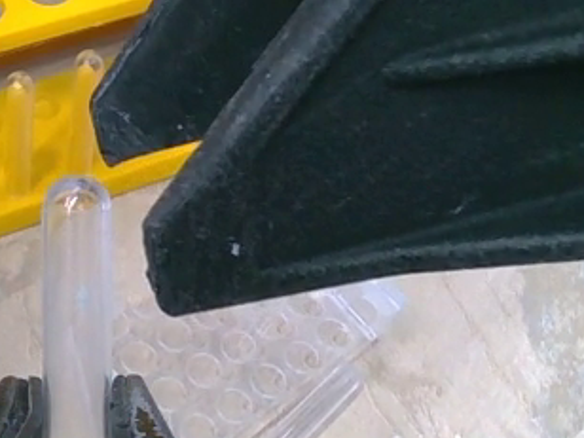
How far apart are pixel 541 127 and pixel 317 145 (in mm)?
26

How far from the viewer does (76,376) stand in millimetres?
139

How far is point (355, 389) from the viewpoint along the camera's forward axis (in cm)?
38.1

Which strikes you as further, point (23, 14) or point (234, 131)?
point (23, 14)

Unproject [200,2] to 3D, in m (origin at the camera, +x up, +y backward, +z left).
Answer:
(0.036, -0.137, 0.016)

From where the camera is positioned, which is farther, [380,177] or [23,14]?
[23,14]

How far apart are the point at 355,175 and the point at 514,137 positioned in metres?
0.02

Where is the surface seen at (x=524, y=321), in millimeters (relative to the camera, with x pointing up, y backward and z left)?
(-51, -432, -111)

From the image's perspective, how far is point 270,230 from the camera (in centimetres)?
9.5

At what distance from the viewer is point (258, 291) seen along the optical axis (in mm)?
98

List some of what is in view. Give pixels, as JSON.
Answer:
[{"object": "clear welled dish", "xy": [253, 383]}, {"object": "clear test tube", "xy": [76, 308]}]

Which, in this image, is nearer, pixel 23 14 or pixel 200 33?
pixel 200 33

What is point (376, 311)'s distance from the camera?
16.10 inches

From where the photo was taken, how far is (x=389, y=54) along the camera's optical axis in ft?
0.30

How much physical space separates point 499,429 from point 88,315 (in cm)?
29.3

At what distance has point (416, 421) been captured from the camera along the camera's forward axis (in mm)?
383

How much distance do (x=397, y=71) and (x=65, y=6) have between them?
285 mm

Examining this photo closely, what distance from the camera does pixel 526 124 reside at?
0.10 meters
